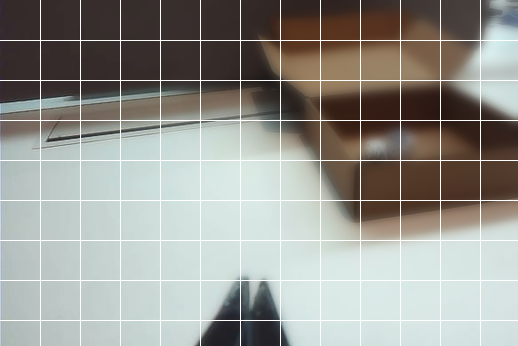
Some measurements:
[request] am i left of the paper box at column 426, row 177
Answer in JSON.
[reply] {"answer": true}
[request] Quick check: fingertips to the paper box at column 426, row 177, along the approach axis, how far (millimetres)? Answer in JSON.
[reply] {"answer_mm": 247}
